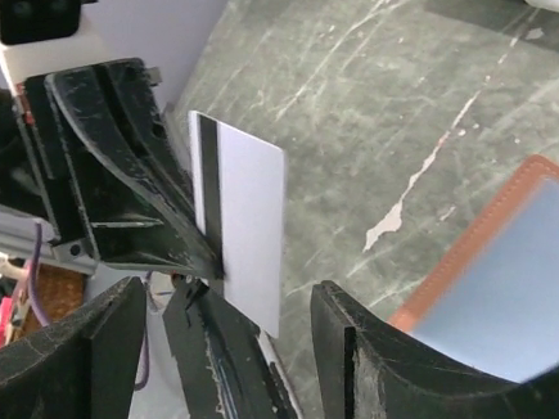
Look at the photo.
Looking down the gripper's axis, how far ahead of the tips is the white credit card at 239,170 (cm)?
approx. 5.1 cm

